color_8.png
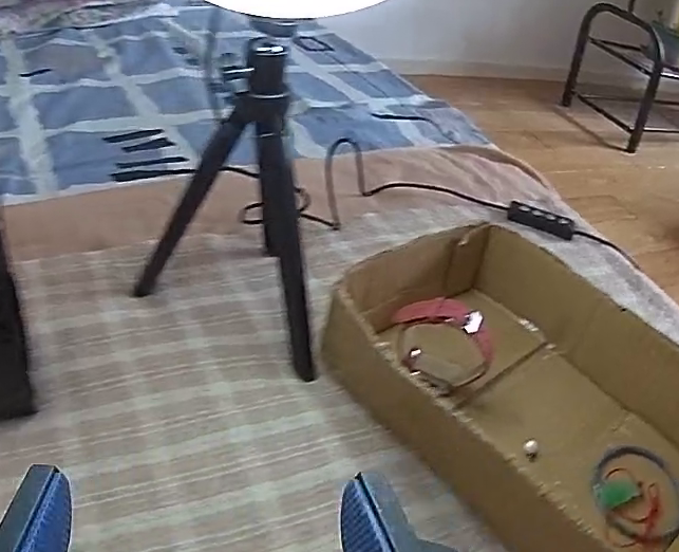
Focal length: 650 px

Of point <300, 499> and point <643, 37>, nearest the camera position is point <300, 499>.
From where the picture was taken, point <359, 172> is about 64cm away.
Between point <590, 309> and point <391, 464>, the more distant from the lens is point <590, 309>.
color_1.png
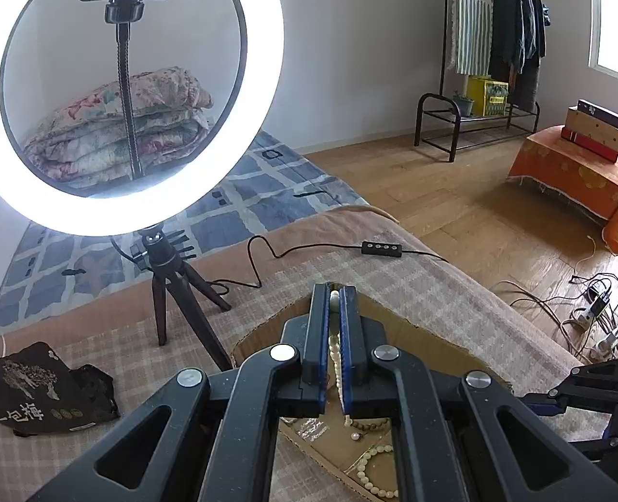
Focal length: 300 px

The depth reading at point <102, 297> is 43cm.
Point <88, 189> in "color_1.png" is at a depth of 18cm.
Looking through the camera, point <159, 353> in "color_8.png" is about 40cm away.
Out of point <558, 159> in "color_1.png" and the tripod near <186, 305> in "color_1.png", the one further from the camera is point <558, 159> in "color_1.png".
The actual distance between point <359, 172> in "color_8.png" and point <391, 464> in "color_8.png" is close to 35cm.
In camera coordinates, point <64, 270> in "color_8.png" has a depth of 45cm.
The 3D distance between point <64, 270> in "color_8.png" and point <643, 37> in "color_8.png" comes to 216cm.
